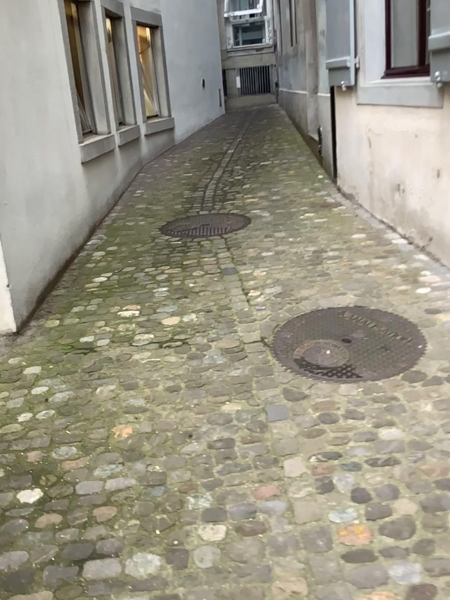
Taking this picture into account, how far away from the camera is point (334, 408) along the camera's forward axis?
102 inches

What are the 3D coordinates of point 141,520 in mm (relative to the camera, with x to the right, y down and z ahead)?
(-276, 729, 2126)

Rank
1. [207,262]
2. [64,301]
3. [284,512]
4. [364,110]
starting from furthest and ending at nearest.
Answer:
[364,110] → [207,262] → [64,301] → [284,512]

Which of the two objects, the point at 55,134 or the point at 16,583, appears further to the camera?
the point at 55,134

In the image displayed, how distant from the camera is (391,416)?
2.50 metres

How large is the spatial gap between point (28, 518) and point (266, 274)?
85.9 inches

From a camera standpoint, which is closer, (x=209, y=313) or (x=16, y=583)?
(x=16, y=583)

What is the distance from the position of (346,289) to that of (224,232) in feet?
4.59

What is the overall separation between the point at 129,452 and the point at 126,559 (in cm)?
52

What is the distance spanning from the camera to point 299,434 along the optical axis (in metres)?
2.46

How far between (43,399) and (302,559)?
1444 millimetres

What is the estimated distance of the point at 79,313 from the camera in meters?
3.69

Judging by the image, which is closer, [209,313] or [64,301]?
[209,313]

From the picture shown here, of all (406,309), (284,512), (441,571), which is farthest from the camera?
(406,309)

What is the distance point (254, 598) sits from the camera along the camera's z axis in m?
1.82

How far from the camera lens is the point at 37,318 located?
12.2ft

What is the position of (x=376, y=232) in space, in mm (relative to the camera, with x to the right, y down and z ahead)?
(1072, -478, 4472)

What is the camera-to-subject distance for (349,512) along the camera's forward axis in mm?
2074

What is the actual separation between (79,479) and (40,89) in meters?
2.75

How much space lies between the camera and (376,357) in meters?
2.93

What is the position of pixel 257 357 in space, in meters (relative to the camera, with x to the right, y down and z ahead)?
(0.15, 0.27, 3.03)

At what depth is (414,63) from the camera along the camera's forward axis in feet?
13.3

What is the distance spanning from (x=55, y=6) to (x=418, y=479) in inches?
169
